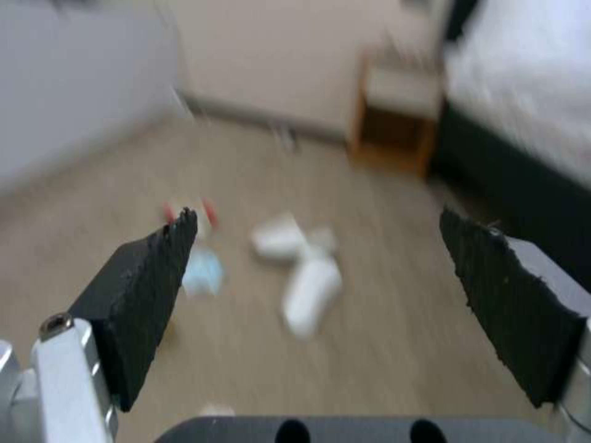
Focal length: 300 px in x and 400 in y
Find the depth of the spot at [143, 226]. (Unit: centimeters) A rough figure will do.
~91 cm.

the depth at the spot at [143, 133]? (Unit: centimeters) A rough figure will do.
~147 cm.

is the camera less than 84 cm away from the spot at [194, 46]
No.

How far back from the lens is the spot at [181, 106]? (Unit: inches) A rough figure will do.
~71 in.

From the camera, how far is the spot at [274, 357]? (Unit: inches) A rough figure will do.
~25 in.

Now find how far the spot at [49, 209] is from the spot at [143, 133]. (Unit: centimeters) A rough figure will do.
~66 cm.

